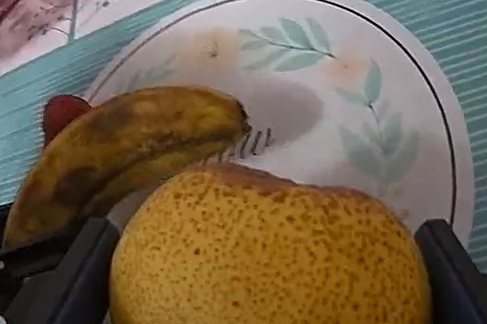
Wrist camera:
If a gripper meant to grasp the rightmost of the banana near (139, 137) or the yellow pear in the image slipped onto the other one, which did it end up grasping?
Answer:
the banana
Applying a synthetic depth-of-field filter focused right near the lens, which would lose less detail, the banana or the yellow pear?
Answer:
the yellow pear
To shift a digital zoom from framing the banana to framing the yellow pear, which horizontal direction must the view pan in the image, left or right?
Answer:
right
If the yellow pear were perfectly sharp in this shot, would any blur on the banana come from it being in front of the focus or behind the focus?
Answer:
behind the focus
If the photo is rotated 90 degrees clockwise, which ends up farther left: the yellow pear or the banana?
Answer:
the yellow pear
